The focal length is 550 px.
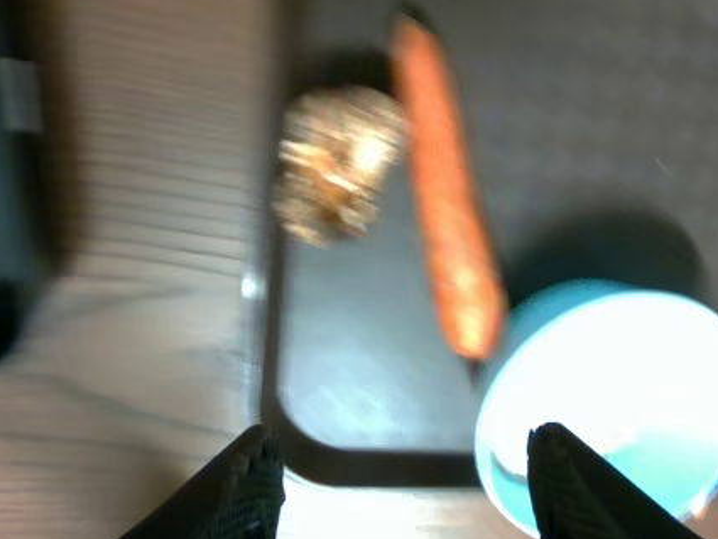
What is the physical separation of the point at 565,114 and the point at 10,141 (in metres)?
0.22

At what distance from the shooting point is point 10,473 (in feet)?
0.86

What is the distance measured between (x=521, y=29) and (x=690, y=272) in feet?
0.46

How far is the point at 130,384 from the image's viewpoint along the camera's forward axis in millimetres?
252

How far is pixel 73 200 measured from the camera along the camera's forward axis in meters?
0.22

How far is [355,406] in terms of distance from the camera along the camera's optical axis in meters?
0.26

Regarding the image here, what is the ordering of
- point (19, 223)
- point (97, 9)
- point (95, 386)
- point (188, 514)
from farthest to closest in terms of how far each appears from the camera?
point (95, 386), point (19, 223), point (97, 9), point (188, 514)

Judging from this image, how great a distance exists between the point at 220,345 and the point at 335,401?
0.191 ft

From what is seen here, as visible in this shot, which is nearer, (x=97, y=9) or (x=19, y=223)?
(x=97, y=9)

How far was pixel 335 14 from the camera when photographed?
8.07 inches

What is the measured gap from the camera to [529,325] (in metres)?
0.22

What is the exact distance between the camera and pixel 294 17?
8.06 inches

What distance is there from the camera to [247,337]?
24.6 centimetres

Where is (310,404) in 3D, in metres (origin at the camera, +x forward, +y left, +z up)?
(0.258, 0.022, -0.062)

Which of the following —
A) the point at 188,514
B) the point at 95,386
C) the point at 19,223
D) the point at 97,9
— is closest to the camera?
the point at 188,514

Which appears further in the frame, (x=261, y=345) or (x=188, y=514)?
(x=261, y=345)

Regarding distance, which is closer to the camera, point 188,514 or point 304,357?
point 188,514

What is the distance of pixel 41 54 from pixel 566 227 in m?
0.22

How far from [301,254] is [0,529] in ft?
0.65

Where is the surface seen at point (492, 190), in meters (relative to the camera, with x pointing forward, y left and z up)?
(0.231, -0.057, 0.034)

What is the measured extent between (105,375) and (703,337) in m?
0.26

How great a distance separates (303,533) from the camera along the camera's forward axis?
285 millimetres

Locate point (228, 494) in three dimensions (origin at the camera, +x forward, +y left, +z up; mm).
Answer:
(71, 16, -28)
